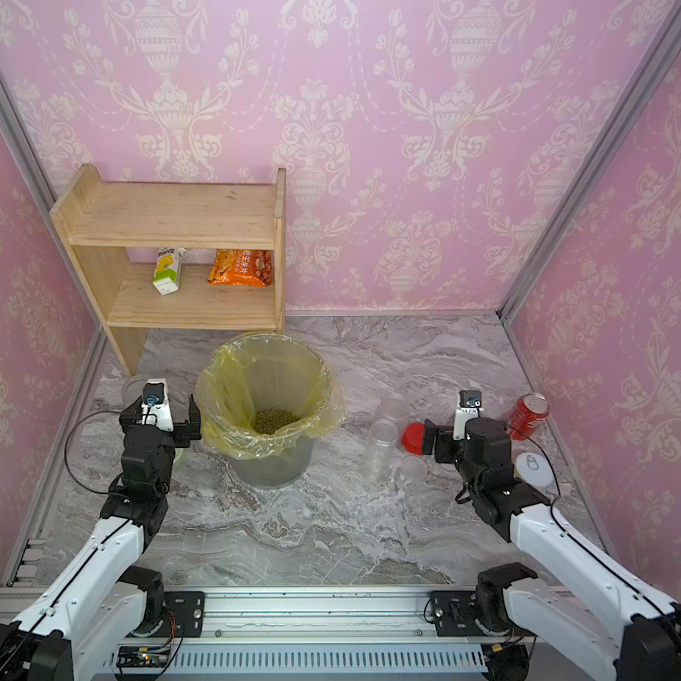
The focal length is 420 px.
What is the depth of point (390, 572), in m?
0.800
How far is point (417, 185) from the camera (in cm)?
95.2
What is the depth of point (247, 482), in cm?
91.3
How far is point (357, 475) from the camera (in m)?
0.922
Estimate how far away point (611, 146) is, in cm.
85.3
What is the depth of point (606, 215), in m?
0.892
